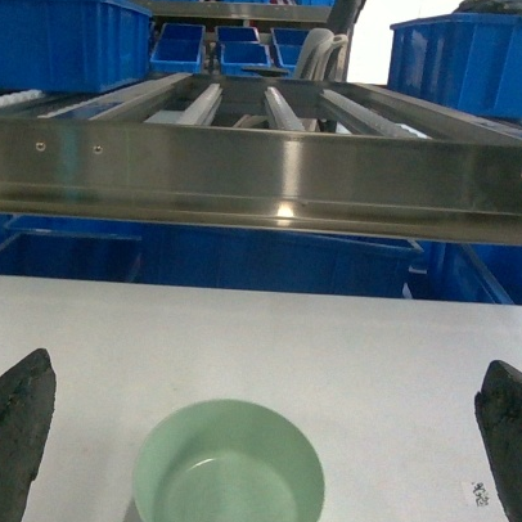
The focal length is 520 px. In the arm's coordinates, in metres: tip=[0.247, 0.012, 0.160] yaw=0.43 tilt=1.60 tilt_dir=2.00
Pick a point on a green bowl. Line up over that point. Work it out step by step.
Green bowl: at (230, 478)
Spot straight below the gripper: below the image
Gap right in the image ≈ 0.004 m
Gap up in the image ≈ 0.172 m
Image right, in the arm's axes = (cos(yaw), sin(yaw)) = (cos(0.43), sin(0.43)) = (0.909, 0.417)
Image up, in the arm's axes = (-sin(yaw), cos(yaw)) = (-0.417, 0.909)
Move = gap right * image right + gap up * image up = 0.004 * (0.909, 0.417) + 0.172 * (-0.417, 0.909) = (-0.068, 0.158) m
Target = tip + move = (0.247, 0.012) + (-0.068, 0.158) = (0.179, 0.170) m
Distance to move = sqrt((-0.068)^2 + 0.158^2) = 0.172 m
Already lined up (within 0.02 m)? 0.172 >= 0.02, so no
